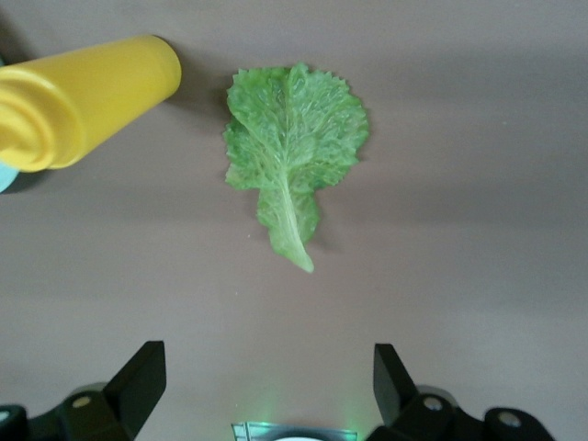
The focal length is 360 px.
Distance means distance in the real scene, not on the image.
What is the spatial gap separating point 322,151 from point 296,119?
1.26 inches

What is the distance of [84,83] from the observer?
172 mm

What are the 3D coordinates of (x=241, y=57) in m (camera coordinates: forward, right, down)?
(0.268, -0.042, -0.125)

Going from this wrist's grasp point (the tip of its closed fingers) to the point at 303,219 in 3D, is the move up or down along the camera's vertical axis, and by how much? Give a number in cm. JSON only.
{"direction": "up", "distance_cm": 6.2}

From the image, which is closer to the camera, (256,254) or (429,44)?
(429,44)

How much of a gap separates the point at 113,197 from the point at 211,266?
120 mm

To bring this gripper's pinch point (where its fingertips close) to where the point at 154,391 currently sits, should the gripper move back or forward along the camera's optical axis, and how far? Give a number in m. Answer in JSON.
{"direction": "back", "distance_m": 0.023}

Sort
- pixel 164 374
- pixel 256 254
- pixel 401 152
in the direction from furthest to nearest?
pixel 256 254, pixel 401 152, pixel 164 374

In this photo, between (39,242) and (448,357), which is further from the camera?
(448,357)

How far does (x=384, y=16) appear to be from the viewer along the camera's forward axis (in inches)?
9.67

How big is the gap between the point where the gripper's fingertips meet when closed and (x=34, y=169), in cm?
13.9

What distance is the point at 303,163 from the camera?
283 millimetres

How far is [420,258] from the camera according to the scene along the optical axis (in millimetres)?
353

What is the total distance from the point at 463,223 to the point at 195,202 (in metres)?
0.253

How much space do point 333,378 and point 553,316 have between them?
10.49 inches

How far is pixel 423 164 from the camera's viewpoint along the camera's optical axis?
0.301 meters

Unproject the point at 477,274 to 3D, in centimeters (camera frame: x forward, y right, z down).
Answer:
(35.8, 18.3, 5.3)

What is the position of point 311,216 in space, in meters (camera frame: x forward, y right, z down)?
(0.323, 0.014, -0.005)

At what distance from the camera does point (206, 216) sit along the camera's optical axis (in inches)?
13.75

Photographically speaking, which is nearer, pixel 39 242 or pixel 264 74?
pixel 264 74

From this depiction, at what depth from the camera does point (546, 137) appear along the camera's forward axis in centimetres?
27.9

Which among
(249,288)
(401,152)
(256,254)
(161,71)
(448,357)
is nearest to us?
(161,71)

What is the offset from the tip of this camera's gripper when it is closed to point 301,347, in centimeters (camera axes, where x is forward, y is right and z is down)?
(28.0, 1.8, 9.7)

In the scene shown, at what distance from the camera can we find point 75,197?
13.81 inches

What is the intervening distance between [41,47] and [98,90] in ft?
0.508

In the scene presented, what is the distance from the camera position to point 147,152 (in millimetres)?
318

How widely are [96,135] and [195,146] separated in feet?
0.442
